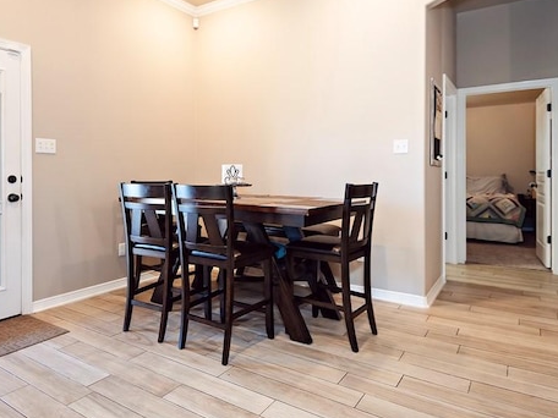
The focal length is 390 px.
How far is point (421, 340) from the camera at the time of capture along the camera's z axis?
8.14 feet

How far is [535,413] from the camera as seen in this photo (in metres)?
1.74

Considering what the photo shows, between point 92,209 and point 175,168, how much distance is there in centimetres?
103

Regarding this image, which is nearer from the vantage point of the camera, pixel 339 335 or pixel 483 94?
pixel 339 335

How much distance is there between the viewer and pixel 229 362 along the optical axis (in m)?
2.14

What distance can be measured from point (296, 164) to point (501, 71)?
8.59 feet

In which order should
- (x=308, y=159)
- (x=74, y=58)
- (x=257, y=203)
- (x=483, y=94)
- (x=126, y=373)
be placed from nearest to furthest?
(x=126, y=373) → (x=257, y=203) → (x=74, y=58) → (x=308, y=159) → (x=483, y=94)

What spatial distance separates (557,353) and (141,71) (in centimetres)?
376

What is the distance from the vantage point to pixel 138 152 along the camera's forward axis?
361 cm

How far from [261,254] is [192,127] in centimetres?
233

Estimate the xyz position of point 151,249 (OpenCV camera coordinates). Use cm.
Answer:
(-84, 27, 253)

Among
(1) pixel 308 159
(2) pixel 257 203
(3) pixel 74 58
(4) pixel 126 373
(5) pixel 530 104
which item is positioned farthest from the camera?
(5) pixel 530 104

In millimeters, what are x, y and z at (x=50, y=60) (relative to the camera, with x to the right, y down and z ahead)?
(-1728, -1125, 2852)

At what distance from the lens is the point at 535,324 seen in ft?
9.18

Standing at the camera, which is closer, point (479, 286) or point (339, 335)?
point (339, 335)

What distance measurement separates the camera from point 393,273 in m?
3.26

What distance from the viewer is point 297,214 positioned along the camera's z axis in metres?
2.11

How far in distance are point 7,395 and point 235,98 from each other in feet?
10.0

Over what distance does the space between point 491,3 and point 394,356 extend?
3961 millimetres

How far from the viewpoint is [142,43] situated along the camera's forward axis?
356 cm

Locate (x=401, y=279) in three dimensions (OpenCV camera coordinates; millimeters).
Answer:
(979, 560, 3222)

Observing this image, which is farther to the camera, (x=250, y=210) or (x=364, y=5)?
(x=364, y=5)

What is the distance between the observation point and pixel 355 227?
2.51 metres
